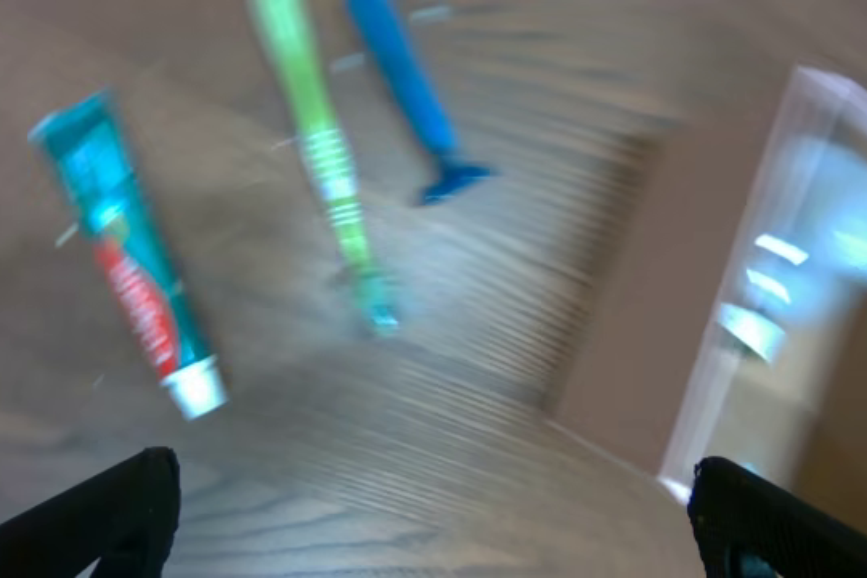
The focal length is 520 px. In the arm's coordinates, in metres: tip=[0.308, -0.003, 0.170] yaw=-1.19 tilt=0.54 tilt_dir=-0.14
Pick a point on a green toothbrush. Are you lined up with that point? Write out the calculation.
Green toothbrush: pixel (318, 145)
Going straight down, the gripper lands at: (339, 356)
Gap right in the picture ≈ -0.012 m
Gap up in the picture ≈ 0.108 m
Picture right, in the arm's axes = (cos(yaw), sin(yaw)) = (cos(-1.19), sin(-1.19)) = (0.372, -0.928)
Picture up, in the arm's axes = (-sin(yaw), cos(yaw)) = (0.928, 0.372)
Move = gap right * picture right + gap up * picture up = -0.012 * (0.372, -0.928) + 0.108 * (0.928, 0.372) = (0.096, 0.051) m
Target = tip + move = (0.308, -0.003) + (0.096, 0.051) = (0.404, 0.048) m
Length of the move = sqrt(0.096^2 + 0.051^2) = 0.109 m
Lined up (within 0.02 m)? 0.109 >= 0.02, so no
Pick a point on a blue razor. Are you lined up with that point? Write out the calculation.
Blue razor: pixel (413, 97)
Going straight down, the gripper lands at: (339, 356)
Gap right in the picture ≈ 0.038 m
Gap up in the picture ≈ 0.137 m
Picture right, in the arm's axes = (cos(yaw), sin(yaw)) = (cos(-1.19), sin(-1.19)) = (0.372, -0.928)
Picture up, in the arm's axes = (-sin(yaw), cos(yaw)) = (0.928, 0.372)
Move = gap right * picture right + gap up * picture up = 0.038 * (0.372, -0.928) + 0.137 * (0.928, 0.372) = (0.141, 0.016) m
Target = tip + move = (0.308, -0.003) + (0.141, 0.016) = (0.449, 0.013) m
Length of the move = sqrt(0.141^2 + 0.016^2) = 0.142 m
Lined up (within 0.02 m)? 0.142 >= 0.02, so no
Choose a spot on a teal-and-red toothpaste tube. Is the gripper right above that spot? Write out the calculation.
Teal-and-red toothpaste tube: pixel (129, 264)
Going straight down, the gripper lands at: (339, 356)
Gap right in the picture ≈ -0.092 m
Gap up in the picture ≈ 0.044 m
Picture right, in the arm's axes = (cos(yaw), sin(yaw)) = (cos(-1.19), sin(-1.19)) = (0.372, -0.928)
Picture up, in the arm's axes = (-sin(yaw), cos(yaw)) = (0.928, 0.372)
Move = gap right * picture right + gap up * picture up = -0.092 * (0.372, -0.928) + 0.044 * (0.928, 0.372) = (0.007, 0.102) m
Target = tip + move = (0.308, -0.003) + (0.007, 0.102) = (0.315, 0.099) m
Length of the move = sqrt(0.007^2 + 0.102^2) = 0.102 m
Lined up (within 0.02 m)? 0.102 >= 0.02, so no
